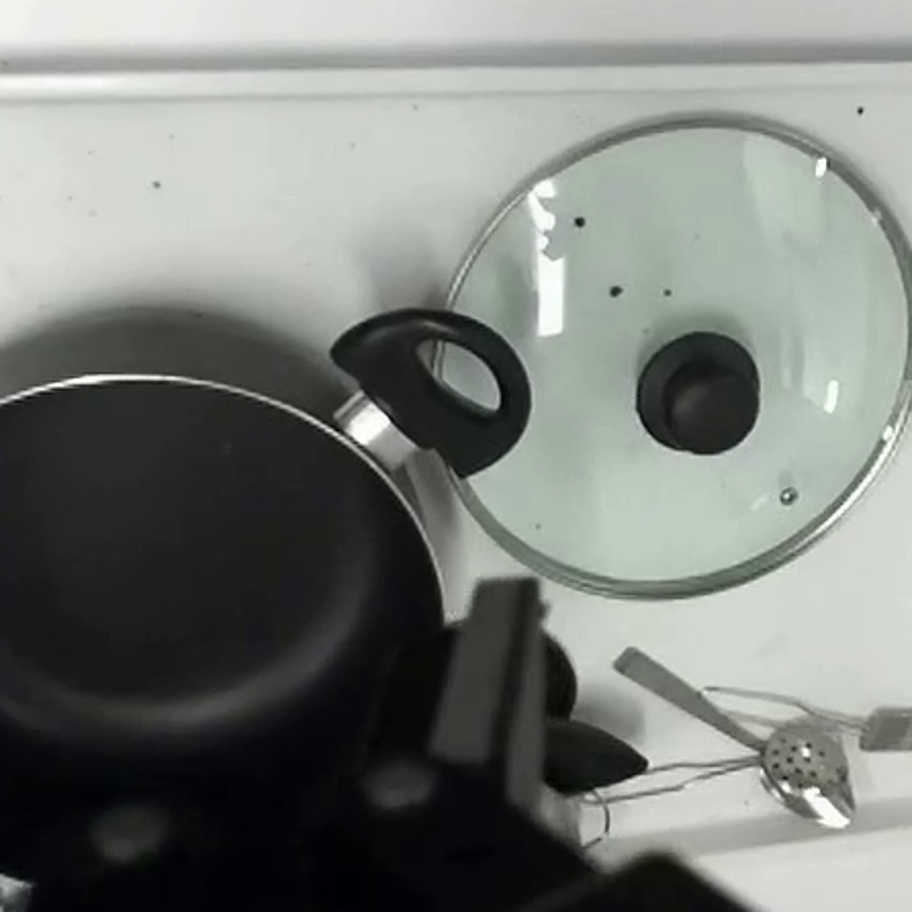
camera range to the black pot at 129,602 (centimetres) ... 71.3
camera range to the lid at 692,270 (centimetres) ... 71.8
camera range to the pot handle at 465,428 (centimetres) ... 59.6
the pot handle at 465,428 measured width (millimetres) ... 72
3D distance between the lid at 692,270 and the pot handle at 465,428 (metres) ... 0.172
